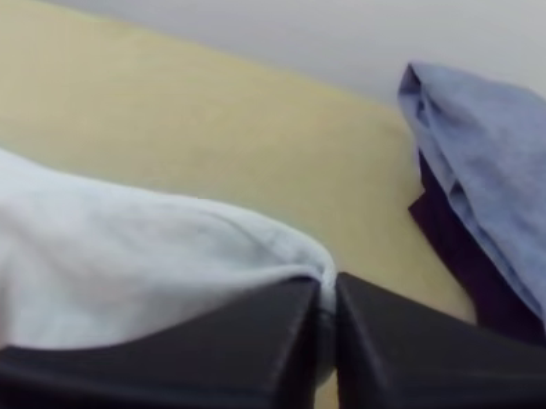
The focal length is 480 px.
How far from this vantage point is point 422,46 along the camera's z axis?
47.0cm

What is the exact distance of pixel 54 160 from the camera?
31.2cm

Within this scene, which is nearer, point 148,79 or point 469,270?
point 469,270

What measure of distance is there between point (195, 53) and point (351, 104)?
0.161 meters

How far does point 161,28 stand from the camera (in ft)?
1.806

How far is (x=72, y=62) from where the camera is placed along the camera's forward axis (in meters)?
0.401

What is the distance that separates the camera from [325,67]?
520mm

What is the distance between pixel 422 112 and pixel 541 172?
9.5 centimetres

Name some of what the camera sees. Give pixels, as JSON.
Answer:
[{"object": "t-shirt", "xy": [55, 246]}]

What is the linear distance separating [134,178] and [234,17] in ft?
0.935

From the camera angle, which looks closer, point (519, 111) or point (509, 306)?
point (509, 306)

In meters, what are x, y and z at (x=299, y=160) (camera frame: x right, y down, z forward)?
(0.020, -0.033, 0.356)

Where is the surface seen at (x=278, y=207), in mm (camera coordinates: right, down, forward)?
(4, 2, 318)

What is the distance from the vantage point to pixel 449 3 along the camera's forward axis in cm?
43.2

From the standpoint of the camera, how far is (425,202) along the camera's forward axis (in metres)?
0.322

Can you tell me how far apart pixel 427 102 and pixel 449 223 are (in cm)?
8.5

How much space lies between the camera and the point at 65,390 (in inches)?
1.58

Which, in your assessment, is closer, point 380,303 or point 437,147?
point 380,303
